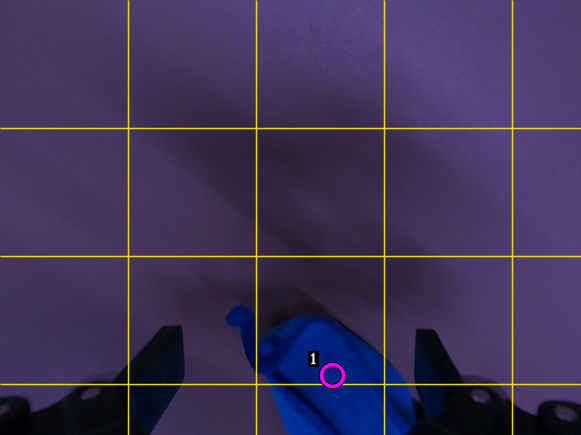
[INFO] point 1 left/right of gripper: right
